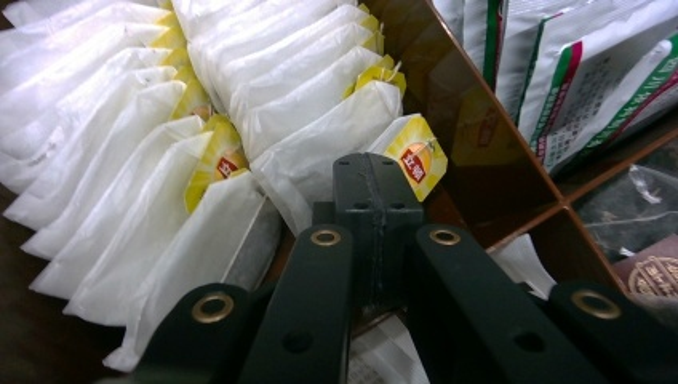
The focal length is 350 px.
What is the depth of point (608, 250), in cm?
9.9
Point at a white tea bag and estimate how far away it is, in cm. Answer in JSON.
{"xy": [320, 160], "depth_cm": 10.5}
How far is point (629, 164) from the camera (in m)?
0.09
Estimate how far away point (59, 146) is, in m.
0.09
